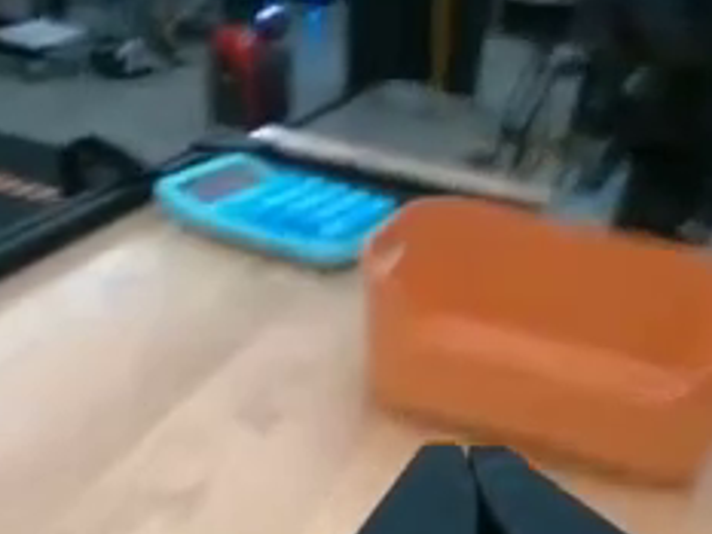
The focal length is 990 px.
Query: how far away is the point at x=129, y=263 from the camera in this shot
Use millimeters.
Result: Close to 651 mm.
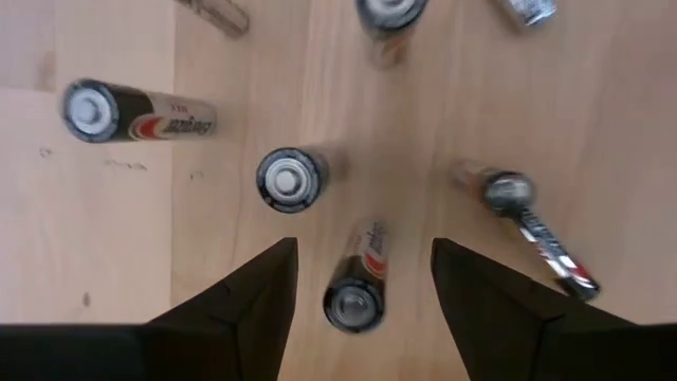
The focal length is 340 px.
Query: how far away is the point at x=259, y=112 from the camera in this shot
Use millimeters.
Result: Close to 121 mm.
